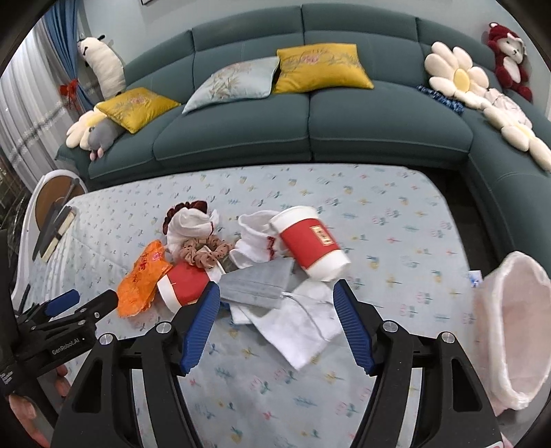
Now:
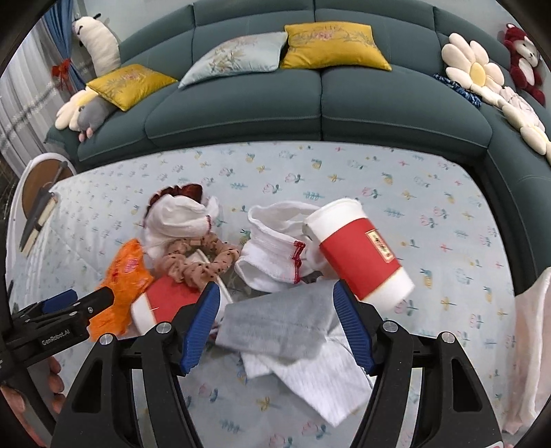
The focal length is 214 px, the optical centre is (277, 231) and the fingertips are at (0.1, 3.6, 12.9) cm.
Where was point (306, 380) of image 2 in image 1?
[275, 331]
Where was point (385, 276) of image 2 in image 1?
[322, 255]
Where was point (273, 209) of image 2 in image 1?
[254, 216]
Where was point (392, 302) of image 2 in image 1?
[327, 272]
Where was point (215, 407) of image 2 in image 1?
[212, 358]
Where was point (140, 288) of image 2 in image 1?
[163, 272]
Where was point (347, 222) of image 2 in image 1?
[298, 221]
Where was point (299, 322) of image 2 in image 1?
[265, 282]
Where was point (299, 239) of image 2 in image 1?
[271, 235]
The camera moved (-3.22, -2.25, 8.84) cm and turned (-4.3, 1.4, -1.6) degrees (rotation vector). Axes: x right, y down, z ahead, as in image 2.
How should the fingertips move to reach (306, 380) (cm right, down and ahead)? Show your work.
Match in image 1: (275, 331)
Lens distortion: too large to triangulate
Depth by eye ≈ 14.4 cm
Right of the camera ≈ 2.5 cm
Down from the camera ≈ 12.3 cm
Offset = (right, down, depth) − fingertips = (2.5, 12.3, 14.4) − (0.1, 3.6, 12.9) = (2.4, 8.7, 1.5) cm
Between the fingers? no
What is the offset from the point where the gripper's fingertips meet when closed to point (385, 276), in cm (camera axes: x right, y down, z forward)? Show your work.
Match in image 1: (322, 255)
Lens distortion: too large to triangulate
Depth by eye ≈ 13.0 cm
Right of the camera ≈ 7.4 cm
Down from the camera ≈ 3.1 cm
Offset = (right, down, depth) − fingertips = (7.4, 3.1, 13.0) − (0.1, 3.6, 12.9) = (7.3, -0.5, 0.1) cm
Between the fingers? no
